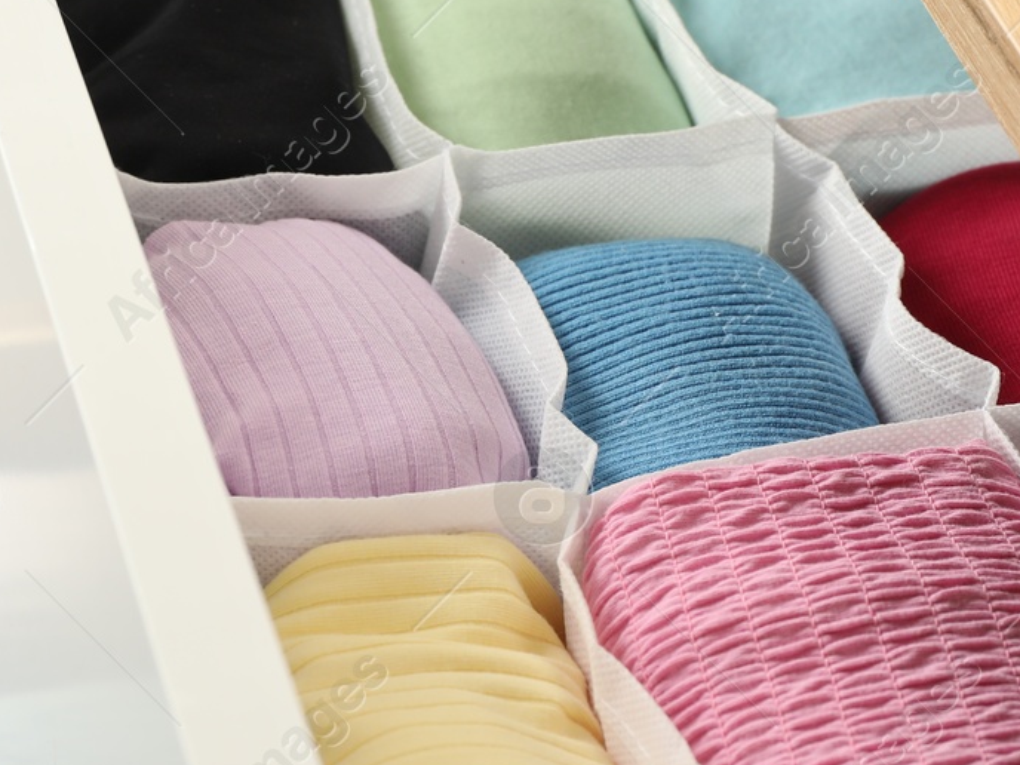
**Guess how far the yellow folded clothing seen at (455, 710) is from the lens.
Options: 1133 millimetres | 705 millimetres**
705 millimetres

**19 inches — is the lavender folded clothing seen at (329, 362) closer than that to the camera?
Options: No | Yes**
No

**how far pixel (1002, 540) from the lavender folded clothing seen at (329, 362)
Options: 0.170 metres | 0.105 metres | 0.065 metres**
0.170 metres

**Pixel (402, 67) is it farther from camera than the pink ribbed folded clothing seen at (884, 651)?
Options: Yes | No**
Yes

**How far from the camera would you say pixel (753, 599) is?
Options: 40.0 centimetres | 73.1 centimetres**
73.1 centimetres

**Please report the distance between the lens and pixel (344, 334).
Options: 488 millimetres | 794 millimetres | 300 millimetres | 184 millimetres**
794 millimetres

